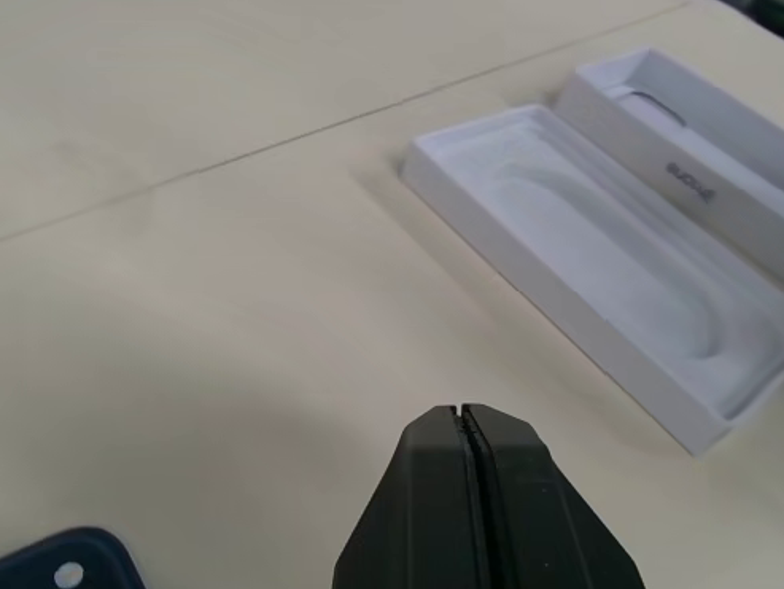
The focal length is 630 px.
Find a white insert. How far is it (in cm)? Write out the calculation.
Pixel: (697, 336)
Opposite edges: (472, 122), (763, 397)
Apparent span = sqrt((763 - 472)^2 + (397 - 122)^2) = 400 px
True span ≈ 18.3 cm
Distance from the camera = focal length * true span / apparent span = 630 * 18.3 / 400 = 28.8 cm
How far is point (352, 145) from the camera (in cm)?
28.8
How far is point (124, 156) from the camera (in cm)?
25.0
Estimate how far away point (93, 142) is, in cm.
25.1
